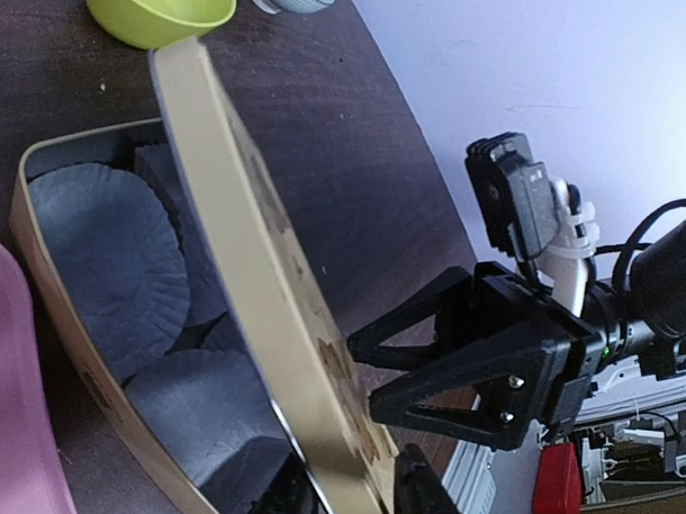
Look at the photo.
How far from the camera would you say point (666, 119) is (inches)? 17.3in
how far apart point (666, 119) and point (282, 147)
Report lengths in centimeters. 61.4cm
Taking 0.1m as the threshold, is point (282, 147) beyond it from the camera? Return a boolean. true
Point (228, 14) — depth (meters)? 0.214m
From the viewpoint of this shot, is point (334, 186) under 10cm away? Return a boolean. false
